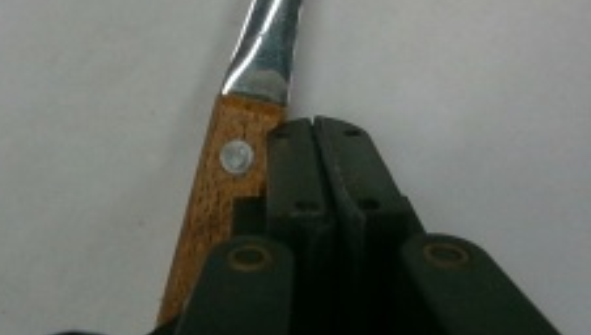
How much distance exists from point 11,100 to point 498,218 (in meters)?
0.10

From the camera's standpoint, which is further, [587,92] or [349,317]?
[587,92]

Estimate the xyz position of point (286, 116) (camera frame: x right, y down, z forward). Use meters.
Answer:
(-0.002, -0.009, 0.100)

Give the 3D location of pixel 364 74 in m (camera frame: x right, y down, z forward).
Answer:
(0.014, -0.019, 0.113)

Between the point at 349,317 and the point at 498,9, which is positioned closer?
the point at 349,317

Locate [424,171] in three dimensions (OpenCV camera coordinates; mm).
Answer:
(25, 1, 113)

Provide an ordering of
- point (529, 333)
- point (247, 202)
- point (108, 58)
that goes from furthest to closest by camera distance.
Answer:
point (108, 58), point (247, 202), point (529, 333)

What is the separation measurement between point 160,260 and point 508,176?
7.0cm

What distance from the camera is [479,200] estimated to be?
113mm

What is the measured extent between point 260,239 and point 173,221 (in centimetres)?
4.4

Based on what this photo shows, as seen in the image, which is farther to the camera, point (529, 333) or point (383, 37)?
point (383, 37)

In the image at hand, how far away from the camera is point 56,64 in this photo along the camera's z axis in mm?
111

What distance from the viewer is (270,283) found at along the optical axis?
0.06 meters

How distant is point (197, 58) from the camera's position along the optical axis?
112mm

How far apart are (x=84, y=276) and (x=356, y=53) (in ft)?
0.23

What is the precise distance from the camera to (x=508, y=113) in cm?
11.4

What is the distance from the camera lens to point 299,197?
3.03 inches

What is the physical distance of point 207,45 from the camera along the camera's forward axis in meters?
0.11

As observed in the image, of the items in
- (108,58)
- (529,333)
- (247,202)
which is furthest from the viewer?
(108,58)

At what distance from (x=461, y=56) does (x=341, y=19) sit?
0.082 feet

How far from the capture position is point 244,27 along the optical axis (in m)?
0.11

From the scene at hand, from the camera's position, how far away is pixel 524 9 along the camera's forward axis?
11.5 centimetres

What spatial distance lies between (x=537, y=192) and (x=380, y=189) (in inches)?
1.97
